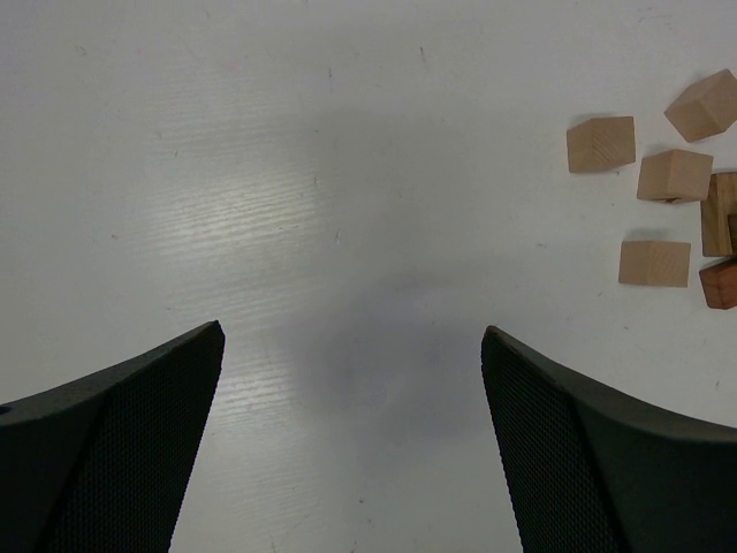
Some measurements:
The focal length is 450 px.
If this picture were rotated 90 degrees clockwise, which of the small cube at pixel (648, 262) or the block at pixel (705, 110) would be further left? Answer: the small cube
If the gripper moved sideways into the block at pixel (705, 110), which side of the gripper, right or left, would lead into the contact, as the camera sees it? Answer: right
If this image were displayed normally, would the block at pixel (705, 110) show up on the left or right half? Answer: right
